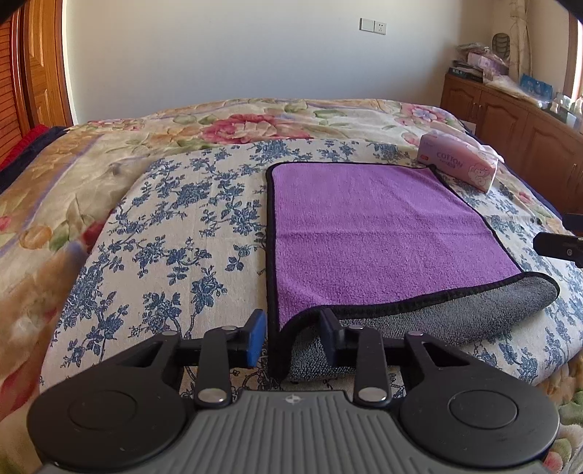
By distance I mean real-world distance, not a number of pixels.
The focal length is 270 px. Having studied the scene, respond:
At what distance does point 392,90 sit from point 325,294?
5.801 feet

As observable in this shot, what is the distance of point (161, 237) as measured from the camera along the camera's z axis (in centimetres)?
26.3

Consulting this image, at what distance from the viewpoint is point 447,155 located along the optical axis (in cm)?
41.3

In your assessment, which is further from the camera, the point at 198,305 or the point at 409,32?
the point at 409,32

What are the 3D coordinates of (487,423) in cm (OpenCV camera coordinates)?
(4.4, 3.9, 4.1)

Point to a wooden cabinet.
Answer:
(517,120)

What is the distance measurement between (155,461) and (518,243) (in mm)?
430

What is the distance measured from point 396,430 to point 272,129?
0.67 metres

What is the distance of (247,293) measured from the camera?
213 millimetres

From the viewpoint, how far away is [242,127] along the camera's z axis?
0.63m

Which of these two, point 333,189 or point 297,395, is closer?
point 297,395

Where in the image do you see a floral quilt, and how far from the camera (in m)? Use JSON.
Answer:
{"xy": [237, 120], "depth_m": 0.659}

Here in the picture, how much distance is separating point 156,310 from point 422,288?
223 millimetres

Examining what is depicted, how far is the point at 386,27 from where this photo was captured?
1154 millimetres

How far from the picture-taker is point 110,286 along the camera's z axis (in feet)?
0.68

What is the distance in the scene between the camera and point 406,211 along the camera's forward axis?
309mm

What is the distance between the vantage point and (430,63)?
1315 millimetres

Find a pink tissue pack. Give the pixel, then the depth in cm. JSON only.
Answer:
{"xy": [459, 160], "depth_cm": 40.0}

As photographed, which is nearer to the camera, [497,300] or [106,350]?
[106,350]

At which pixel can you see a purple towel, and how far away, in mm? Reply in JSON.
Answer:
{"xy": [372, 233], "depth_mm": 272}

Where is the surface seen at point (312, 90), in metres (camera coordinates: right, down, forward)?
(0.107, -0.979, 1.429)
